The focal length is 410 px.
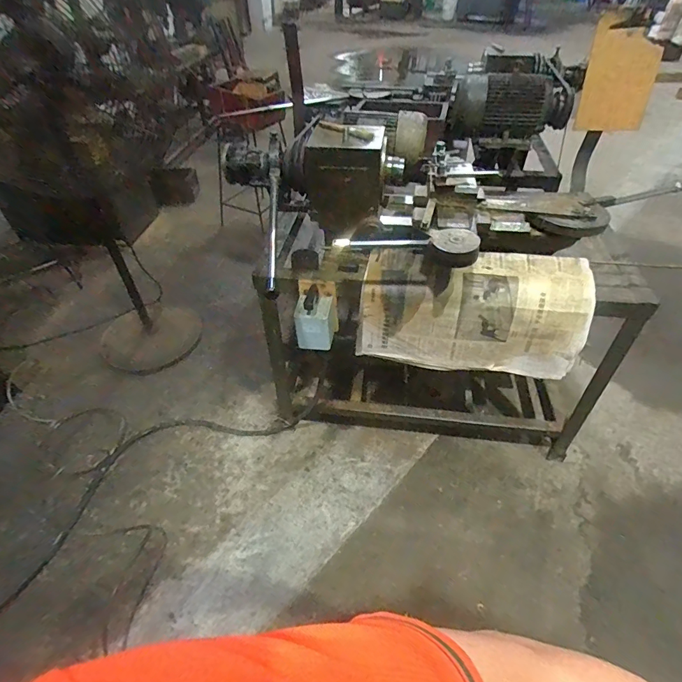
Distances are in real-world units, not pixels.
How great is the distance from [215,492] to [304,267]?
87.3 centimetres

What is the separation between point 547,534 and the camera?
1330 mm

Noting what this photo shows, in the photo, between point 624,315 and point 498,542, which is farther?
point 498,542

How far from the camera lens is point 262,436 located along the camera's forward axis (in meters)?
1.61

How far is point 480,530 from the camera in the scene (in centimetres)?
133.3

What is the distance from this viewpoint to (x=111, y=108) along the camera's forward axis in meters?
2.33

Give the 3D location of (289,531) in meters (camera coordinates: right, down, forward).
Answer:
(-0.169, 0.627, 1.343)

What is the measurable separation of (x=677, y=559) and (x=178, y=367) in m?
1.99

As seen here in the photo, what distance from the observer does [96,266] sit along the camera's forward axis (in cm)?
239.5

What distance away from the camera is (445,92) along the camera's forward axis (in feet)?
5.43

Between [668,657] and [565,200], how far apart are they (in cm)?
123.6

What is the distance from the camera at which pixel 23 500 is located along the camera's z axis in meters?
1.38

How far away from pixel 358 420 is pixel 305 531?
0.44m

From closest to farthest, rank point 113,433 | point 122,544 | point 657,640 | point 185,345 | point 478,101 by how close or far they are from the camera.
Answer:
point 657,640 < point 122,544 < point 478,101 < point 113,433 < point 185,345

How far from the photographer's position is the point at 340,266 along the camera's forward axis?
3.810 feet

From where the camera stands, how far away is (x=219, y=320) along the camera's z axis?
2.06 m

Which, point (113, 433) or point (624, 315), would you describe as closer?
point (624, 315)

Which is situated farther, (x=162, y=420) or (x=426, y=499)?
(x=162, y=420)

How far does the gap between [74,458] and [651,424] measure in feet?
7.23

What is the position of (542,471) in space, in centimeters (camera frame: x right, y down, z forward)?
(73.7, 47.6, 149.0)

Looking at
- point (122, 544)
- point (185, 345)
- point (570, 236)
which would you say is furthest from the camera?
point (185, 345)

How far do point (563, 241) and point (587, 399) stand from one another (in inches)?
20.75

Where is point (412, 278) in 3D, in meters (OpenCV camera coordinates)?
(0.185, -0.161, 1.059)
